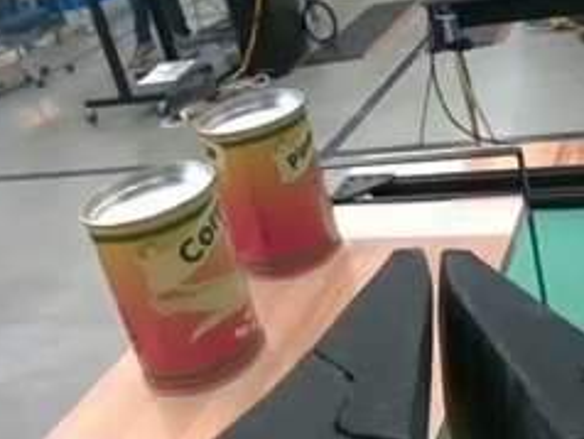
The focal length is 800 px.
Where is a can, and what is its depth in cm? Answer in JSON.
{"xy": [153, 219], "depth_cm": 36.3}
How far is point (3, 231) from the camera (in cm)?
334.2
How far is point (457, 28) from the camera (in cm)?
123.9
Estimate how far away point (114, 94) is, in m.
4.778
